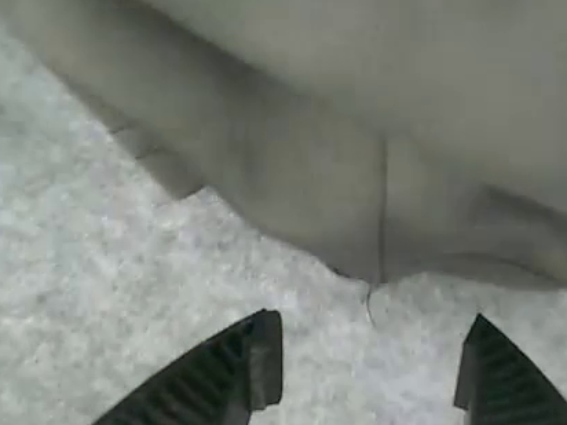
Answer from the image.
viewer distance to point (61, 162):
14.5 cm
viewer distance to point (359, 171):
13.3 cm
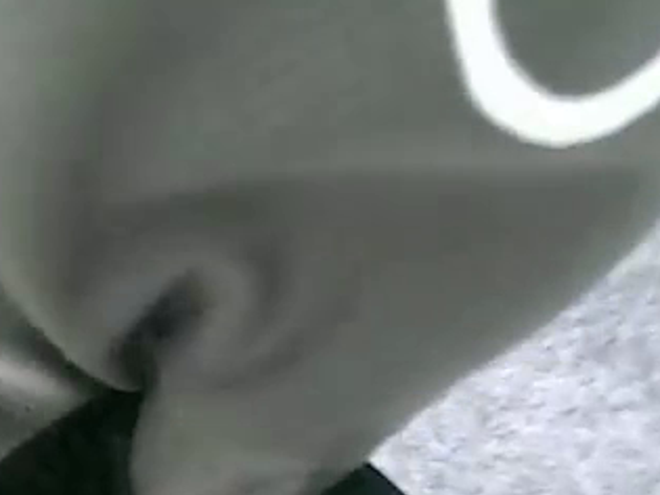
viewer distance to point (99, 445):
11.4 cm
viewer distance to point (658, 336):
12.4 cm
